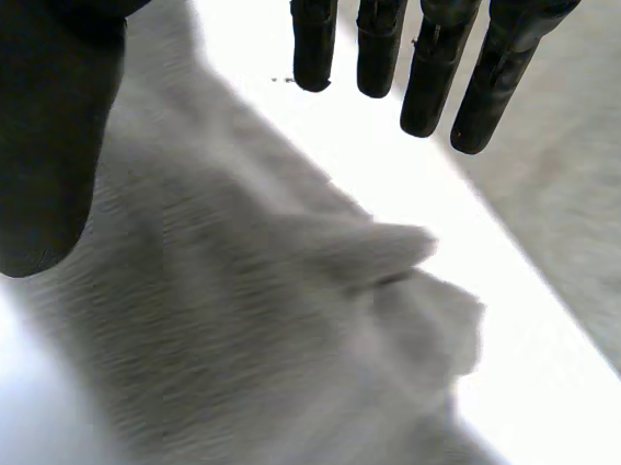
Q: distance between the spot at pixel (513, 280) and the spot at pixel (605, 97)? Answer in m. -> About 0.278 m.
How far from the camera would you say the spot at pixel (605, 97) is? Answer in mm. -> About 576 mm.
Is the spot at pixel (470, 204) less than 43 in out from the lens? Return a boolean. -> True
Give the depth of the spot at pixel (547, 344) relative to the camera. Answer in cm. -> About 49.0 cm.
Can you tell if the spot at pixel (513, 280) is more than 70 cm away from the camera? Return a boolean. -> False
